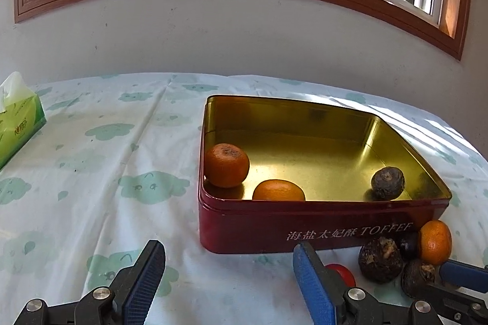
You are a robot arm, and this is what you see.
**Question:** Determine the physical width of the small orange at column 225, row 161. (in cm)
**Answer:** ~4.0 cm

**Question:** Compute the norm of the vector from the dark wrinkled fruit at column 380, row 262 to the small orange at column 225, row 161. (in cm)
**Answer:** ~14.9 cm

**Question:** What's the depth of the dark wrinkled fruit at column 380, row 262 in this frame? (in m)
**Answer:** ~0.145 m

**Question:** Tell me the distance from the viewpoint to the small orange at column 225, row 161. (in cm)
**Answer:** ~20.8 cm

